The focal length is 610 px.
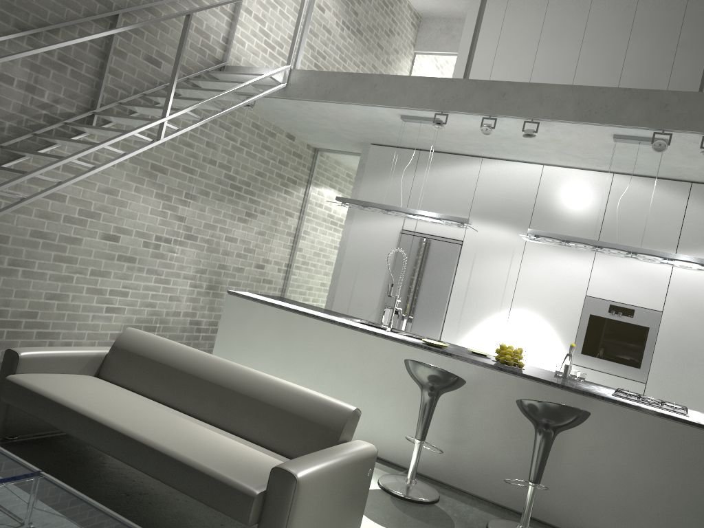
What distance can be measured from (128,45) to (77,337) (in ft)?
9.04

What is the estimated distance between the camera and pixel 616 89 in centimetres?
478

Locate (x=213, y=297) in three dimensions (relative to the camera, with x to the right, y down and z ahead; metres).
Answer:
(-1.66, 0.40, 7.32)

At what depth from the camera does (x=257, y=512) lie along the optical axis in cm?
262

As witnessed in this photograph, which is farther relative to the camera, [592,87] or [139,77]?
[139,77]

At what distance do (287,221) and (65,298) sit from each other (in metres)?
3.40

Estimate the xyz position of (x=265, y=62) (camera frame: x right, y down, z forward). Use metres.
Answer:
(-1.03, -2.41, 7.30)

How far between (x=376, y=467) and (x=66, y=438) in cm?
221

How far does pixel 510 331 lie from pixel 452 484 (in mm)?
2239

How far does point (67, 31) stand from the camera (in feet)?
16.6

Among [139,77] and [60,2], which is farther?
[139,77]

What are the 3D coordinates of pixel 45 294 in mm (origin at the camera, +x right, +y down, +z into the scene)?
(-2701, 269, 5364)

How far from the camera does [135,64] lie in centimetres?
571

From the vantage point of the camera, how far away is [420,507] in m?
4.05

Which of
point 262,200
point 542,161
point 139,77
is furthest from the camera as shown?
point 262,200

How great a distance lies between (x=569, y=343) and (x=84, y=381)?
4522 millimetres

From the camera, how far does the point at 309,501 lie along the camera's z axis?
2.68 m

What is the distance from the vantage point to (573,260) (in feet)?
20.4

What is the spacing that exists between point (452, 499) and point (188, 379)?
208 cm

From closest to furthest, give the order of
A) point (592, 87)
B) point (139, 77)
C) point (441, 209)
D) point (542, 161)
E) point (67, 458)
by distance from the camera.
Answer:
point (67, 458) → point (592, 87) → point (139, 77) → point (542, 161) → point (441, 209)

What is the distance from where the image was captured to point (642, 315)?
5.85 meters

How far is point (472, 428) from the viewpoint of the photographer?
4582 mm

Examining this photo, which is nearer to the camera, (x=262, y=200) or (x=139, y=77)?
(x=139, y=77)
